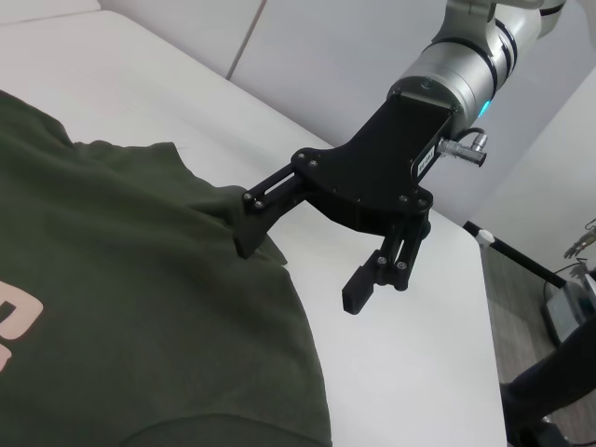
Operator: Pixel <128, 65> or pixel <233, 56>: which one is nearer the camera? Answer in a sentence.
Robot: That's pixel <128, 65>.
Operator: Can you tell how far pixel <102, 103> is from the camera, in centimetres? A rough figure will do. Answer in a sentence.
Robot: It's about 55 cm away.
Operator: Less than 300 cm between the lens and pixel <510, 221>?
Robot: Yes.
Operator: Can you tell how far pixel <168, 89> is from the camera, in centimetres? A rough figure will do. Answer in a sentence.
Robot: It's about 65 cm away.
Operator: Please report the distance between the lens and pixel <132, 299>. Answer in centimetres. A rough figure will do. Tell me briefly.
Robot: About 36 cm.
